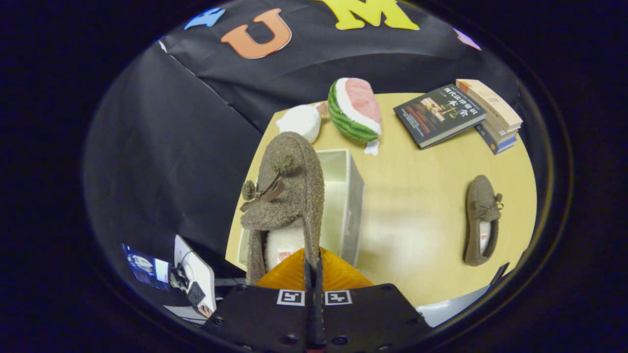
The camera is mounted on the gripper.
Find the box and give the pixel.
(x=351, y=196)
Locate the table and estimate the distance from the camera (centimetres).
(x=416, y=196), 32 centimetres
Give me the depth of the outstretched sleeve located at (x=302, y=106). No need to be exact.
no outstretched sleeve in view
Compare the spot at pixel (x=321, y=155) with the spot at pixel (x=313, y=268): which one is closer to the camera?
the spot at pixel (x=313, y=268)
